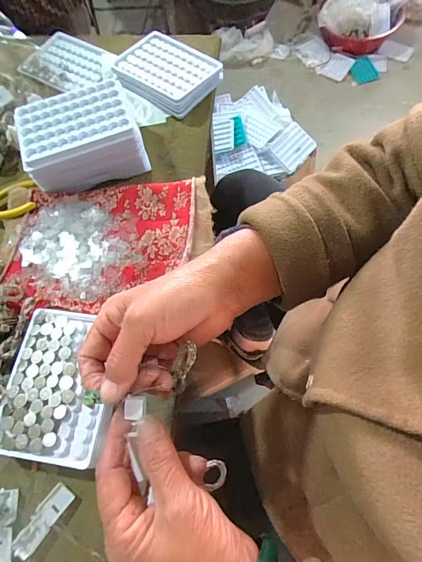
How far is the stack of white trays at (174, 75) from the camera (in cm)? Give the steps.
Endpoints: (127, 49), (206, 97)
Real span ≈ 12.7 cm
Span in pixels = √((206 − 127)² + (97 − 49)²) = 92 px
Focal length ≈ 350 px
Distance = focal length × real span / span in pixels = 350 × 12.7 / 92 = 48.3 cm
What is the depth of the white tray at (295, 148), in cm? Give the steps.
Endpoints: (277, 162), (307, 133)
Real span ≈ 11.2 cm
Span in pixels = √((307 − 277)² + (162 − 133)²) = 42 px
Distance = focal length × real span / span in pixels = 350 × 11.2 / 42 = 93.3 cm
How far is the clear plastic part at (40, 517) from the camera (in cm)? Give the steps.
Endpoints: (67, 487), (14, 558)
Real span ≈ 7.4 cm
Span in pixels = √((67 − 14)² + (558 − 487)²) = 89 px
Distance = focal length × real span / span in pixels = 350 × 7.4 / 89 = 29.1 cm
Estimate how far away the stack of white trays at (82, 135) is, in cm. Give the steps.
Endpoints: (21, 161), (138, 125)
Real span ≈ 14.4 cm
Span in pixels = √((138 − 21)² + (161 − 125)²) = 122 px
Distance = focal length × real span / span in pixels = 350 × 14.4 / 122 = 41.3 cm
